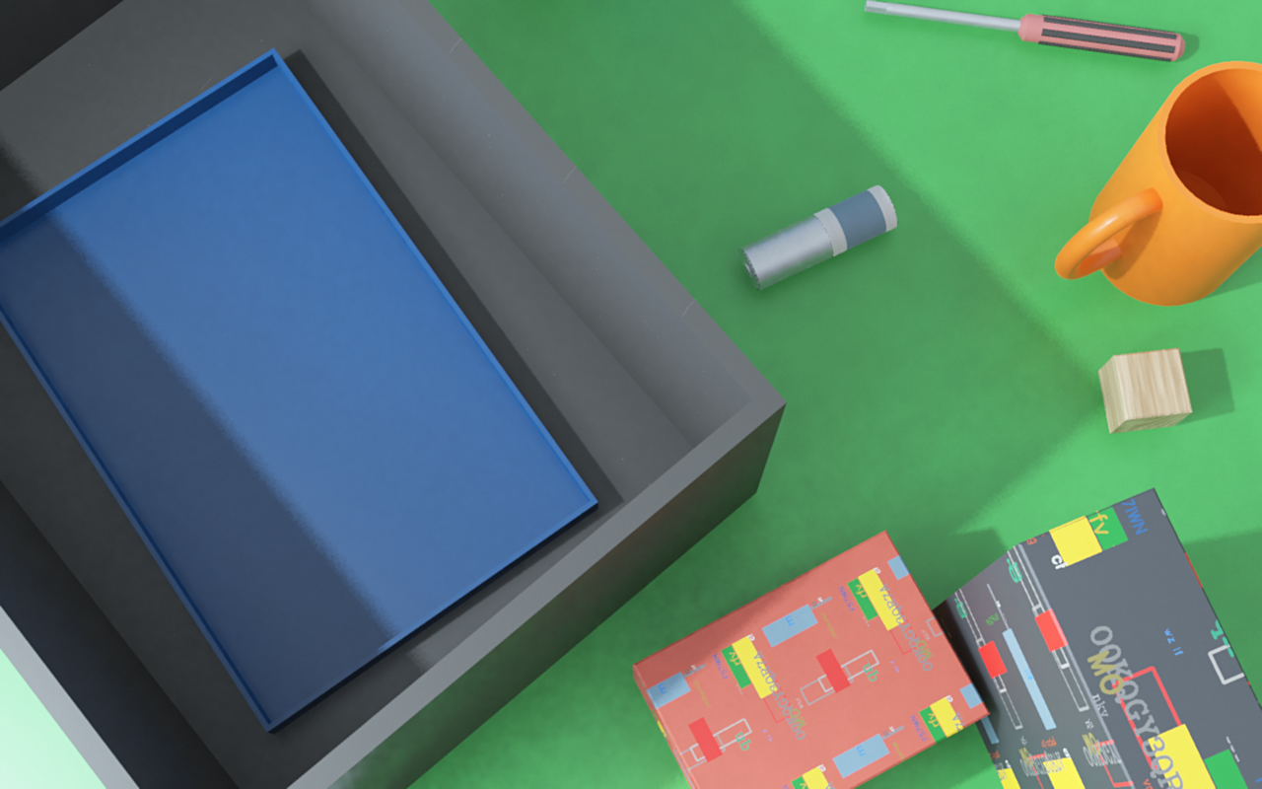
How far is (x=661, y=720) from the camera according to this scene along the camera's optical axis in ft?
2.33

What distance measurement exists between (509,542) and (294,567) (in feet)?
0.31

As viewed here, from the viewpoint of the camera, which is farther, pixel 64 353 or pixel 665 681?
pixel 64 353

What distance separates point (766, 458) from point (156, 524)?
27.3cm

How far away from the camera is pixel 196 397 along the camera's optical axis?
79.3 cm

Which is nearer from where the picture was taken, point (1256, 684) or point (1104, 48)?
point (1256, 684)

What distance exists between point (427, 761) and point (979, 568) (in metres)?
0.25

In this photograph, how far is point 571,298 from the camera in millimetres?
787

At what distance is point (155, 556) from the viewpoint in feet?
2.50

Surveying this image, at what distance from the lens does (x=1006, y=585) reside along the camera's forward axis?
62.1 cm

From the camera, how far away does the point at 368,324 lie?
801 mm

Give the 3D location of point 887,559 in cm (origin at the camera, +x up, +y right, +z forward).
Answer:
(-6.6, 10.3, 71.5)

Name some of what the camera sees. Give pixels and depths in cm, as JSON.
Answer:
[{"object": "screwdriver", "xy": [1057, 31], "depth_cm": 82.6}, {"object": "cube", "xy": [1145, 391], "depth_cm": 76.8}]

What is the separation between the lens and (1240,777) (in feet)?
1.86

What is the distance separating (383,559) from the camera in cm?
77.5

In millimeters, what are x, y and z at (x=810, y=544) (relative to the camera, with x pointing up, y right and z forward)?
(-66, 79, 782)

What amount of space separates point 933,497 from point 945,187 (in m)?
0.14

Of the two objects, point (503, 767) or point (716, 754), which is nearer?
point (716, 754)
